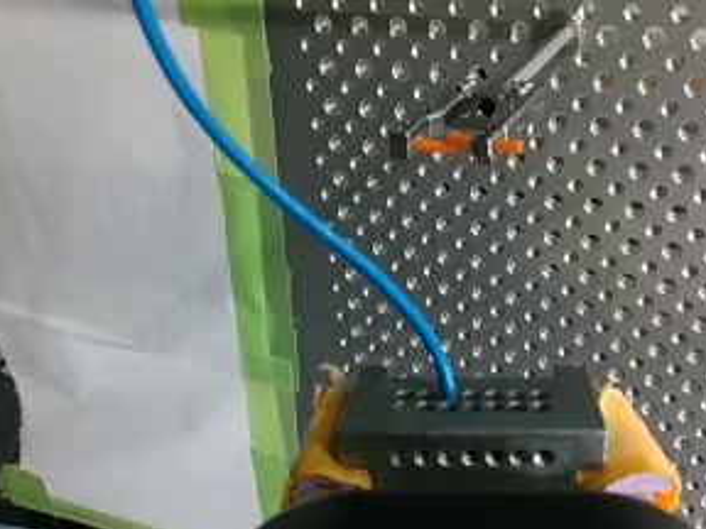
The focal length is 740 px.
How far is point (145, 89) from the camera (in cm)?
42.3
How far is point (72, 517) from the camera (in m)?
0.70
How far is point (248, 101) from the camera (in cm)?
40.2
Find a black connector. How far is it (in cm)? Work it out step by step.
Pixel: (471, 417)
Opposite edges: (339, 428), (604, 428)
Apparent size = 604 - 339 = 265 px
True size ≈ 4.1 cm
Distance from the camera = focal length × true size / apparent size = 740 × 4.1 / 265 = 11.4 cm
